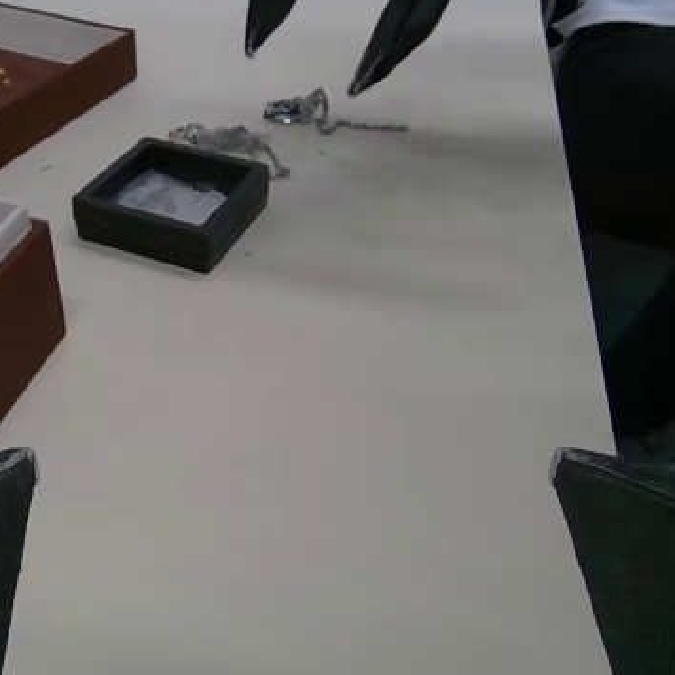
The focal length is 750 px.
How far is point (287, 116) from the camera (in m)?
0.43
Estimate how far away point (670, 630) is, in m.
0.07
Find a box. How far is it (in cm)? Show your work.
Position in the image: (194, 245)
Opposite edges: (91, 183), (251, 223)
Span in the image = sqrt((251 - 91)**2 + (223 - 183)**2) = 165 px
Physical span ~ 7.4 cm
Depth = focal length * physical span / span in the image = 750 * 7.4 / 165 = 33.6 cm
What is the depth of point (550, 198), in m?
0.37
